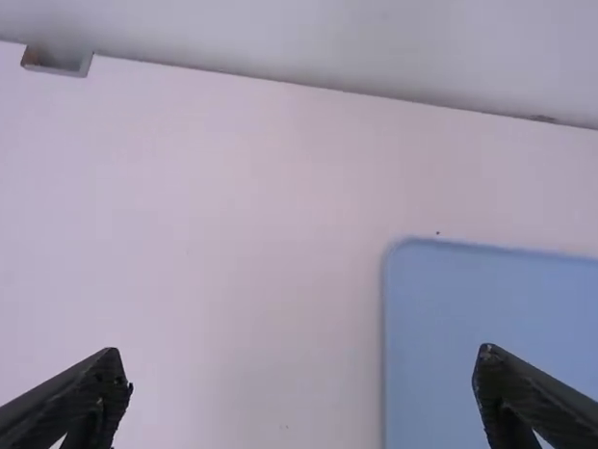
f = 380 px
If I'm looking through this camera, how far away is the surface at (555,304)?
37.9 cm

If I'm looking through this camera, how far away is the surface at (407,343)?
34.2 cm

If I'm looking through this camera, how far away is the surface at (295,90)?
42.8 cm

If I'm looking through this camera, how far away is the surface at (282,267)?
35.2 cm

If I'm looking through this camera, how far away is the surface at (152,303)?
32.4 cm

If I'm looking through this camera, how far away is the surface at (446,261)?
37.7 cm

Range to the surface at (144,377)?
30.3 cm

